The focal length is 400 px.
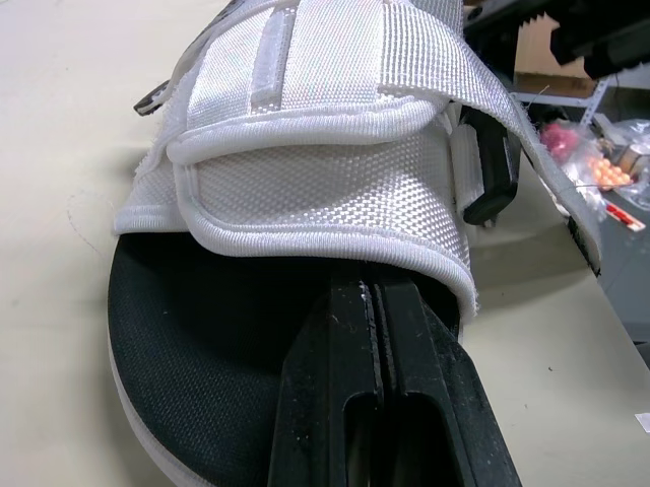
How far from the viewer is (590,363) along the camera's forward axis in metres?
0.121

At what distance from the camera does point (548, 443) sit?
10.5 centimetres

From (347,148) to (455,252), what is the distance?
3.5cm

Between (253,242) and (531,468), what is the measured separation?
3.56 inches

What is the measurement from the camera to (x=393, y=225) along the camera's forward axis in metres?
0.083

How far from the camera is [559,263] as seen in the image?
0.149 metres

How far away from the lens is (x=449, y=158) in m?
0.108

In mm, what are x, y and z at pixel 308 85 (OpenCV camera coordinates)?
(-4, -34, 87)

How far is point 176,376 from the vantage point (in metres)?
0.093

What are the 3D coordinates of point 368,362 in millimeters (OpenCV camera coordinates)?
(6, 18, 60)

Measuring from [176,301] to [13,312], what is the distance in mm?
66

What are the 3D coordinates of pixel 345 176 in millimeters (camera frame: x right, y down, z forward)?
(4, -14, 85)

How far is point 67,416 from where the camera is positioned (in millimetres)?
105

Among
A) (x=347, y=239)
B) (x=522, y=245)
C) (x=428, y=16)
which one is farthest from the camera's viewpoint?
(x=522, y=245)

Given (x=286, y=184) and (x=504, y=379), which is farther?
(x=504, y=379)

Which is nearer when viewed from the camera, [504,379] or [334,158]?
[334,158]

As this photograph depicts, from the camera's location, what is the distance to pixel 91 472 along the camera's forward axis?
0.095 meters

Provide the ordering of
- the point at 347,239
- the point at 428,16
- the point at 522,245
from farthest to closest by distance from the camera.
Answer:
the point at 522,245 → the point at 428,16 → the point at 347,239

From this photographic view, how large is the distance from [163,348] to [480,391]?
7.3cm

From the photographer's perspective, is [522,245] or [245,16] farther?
[522,245]

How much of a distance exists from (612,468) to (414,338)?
0.082 metres

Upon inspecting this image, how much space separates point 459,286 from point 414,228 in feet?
0.058

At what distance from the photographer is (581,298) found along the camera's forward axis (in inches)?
5.43
